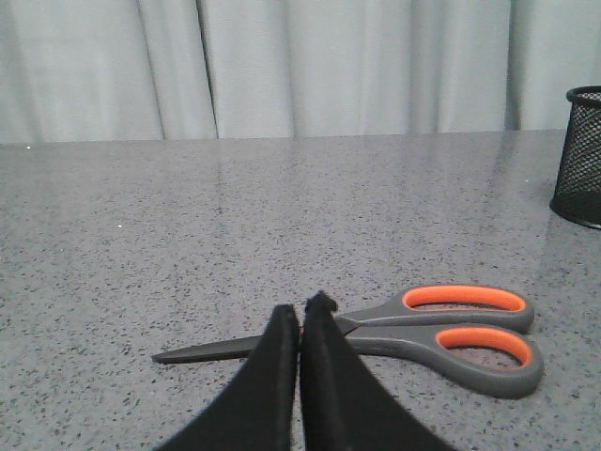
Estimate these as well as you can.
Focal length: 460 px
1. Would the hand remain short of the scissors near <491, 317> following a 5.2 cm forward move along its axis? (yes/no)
Yes.
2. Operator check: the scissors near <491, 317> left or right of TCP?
right
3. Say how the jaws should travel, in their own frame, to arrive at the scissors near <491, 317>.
Right: 10.2 cm, down: 6.9 cm, forward: 11.1 cm.
